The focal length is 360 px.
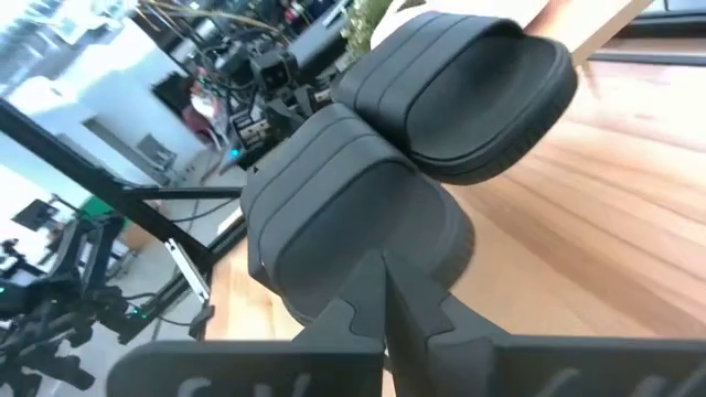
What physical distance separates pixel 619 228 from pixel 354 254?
0.237 metres

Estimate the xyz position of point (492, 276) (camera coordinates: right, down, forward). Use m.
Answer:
(0.132, 0.070, 0.335)

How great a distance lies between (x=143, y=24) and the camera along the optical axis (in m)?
4.763

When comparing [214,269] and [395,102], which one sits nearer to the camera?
[395,102]

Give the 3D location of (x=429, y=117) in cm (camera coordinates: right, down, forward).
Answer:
(4.7, -5.0, 21.4)

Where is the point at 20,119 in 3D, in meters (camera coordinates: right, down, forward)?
(-0.571, -0.141, 0.614)

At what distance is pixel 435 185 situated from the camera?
0.178 metres

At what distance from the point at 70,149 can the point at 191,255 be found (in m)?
0.302

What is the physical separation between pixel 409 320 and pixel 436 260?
7.6 centimetres

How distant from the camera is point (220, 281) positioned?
0.730m

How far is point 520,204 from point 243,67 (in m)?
0.439

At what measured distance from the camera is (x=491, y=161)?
0.172m

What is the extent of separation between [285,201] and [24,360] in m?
0.691

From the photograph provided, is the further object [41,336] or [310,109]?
[41,336]

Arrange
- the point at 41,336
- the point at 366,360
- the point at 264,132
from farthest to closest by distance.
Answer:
1. the point at 41,336
2. the point at 264,132
3. the point at 366,360

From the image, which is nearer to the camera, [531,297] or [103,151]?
[531,297]

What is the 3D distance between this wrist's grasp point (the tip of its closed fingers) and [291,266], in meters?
0.093

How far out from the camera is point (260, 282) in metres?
0.229

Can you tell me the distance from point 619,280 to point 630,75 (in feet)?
0.839

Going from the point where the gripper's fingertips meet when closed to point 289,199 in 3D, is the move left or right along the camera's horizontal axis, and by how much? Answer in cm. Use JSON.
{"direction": "left", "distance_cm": 4.6}

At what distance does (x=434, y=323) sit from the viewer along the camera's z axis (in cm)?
6.4

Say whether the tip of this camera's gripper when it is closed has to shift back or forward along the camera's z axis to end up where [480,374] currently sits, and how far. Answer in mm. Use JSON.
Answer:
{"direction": "back", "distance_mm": 64}

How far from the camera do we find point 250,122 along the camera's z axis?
53.8 cm

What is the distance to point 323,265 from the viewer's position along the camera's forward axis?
0.187 metres

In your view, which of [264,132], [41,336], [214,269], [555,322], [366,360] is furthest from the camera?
[214,269]

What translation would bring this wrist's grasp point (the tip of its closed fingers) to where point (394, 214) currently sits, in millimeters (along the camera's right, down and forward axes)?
(11, -12, 73)

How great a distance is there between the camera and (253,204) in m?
0.228
